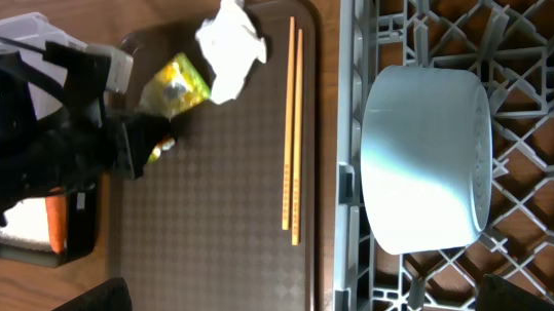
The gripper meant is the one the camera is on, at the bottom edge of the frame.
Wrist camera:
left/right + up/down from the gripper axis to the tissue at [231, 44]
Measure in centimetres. 9.0 cm to the left; 5.7 cm up
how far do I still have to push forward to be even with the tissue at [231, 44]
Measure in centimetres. 34.5 cm
